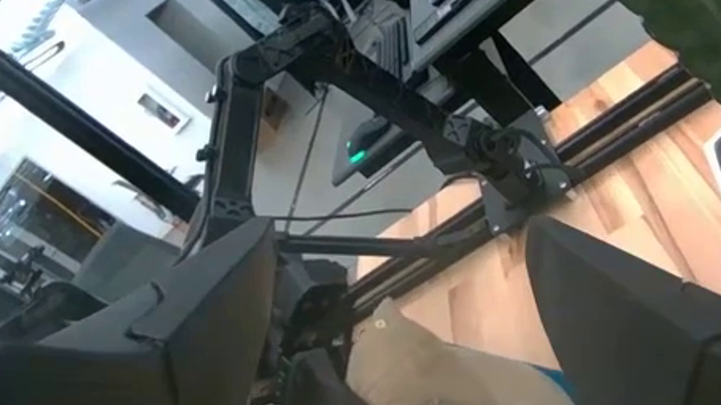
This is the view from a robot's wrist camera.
How far does the hand need to go straight ahead to be even with the tan hat at 443,388?
=> For the fingertips to be even with the tan hat at 443,388, the arm must advance 17.1cm.
which way to nudge the arm for the tan hat at 443,388, left or right
=> In this image, the tan hat at 443,388 sits on the gripper's right.
Teleop question: on the wrist feed, do I drive up or down to aim at the tan hat at 443,388?
=> As shown by the wrist cam, the gripper reaches the tan hat at 443,388 in aim by moving down.
